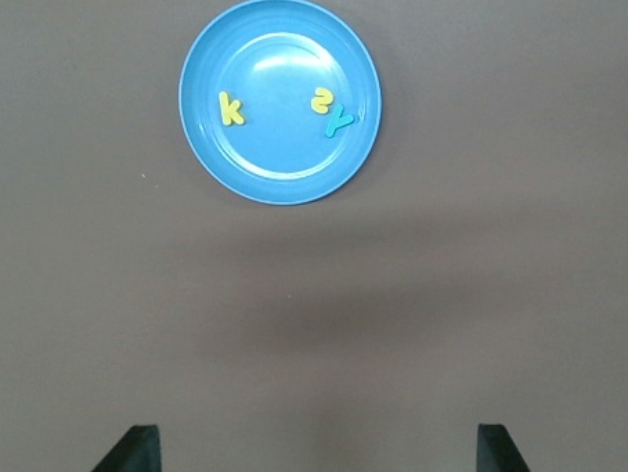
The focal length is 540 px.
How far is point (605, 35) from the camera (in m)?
0.524
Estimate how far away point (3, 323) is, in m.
0.610
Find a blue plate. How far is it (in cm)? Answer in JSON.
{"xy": [281, 89], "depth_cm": 53.6}
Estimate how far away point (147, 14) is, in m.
0.525
